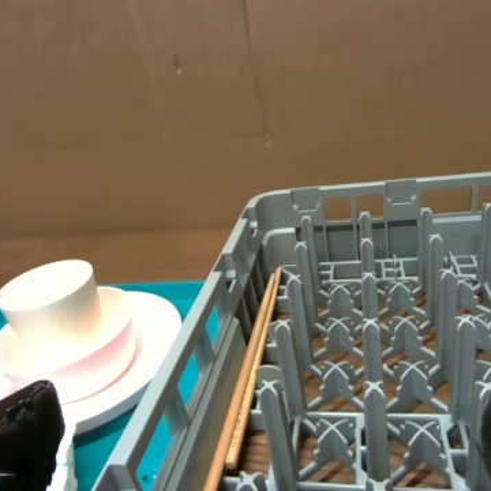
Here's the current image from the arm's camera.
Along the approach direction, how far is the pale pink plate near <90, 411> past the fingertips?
0.176 meters
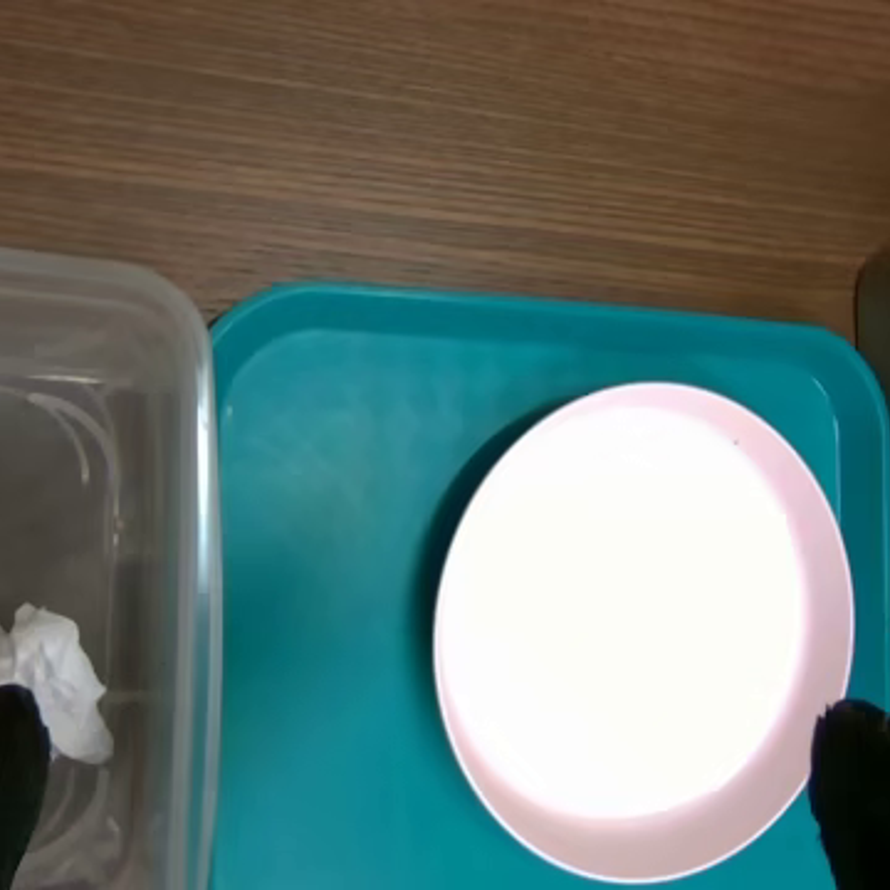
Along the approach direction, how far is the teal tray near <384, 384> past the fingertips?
0.205 meters
